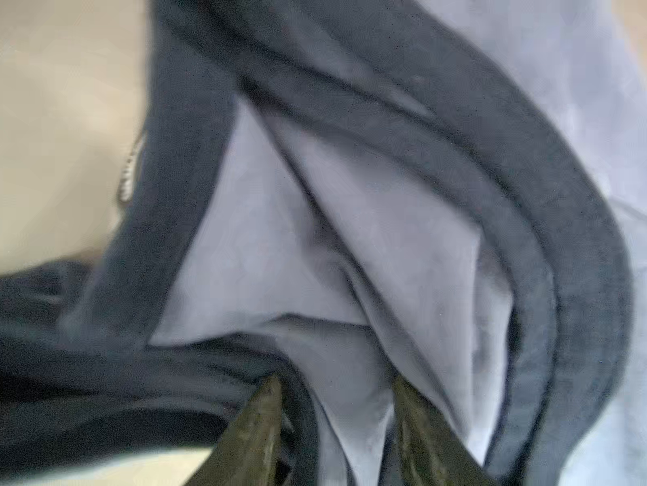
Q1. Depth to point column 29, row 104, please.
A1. 8.0 centimeters

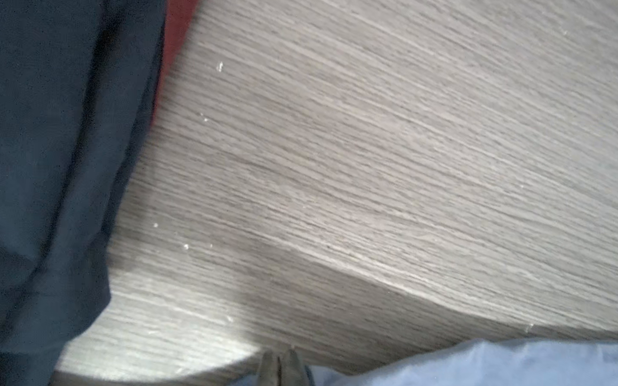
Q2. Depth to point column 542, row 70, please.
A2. 16.7 centimeters

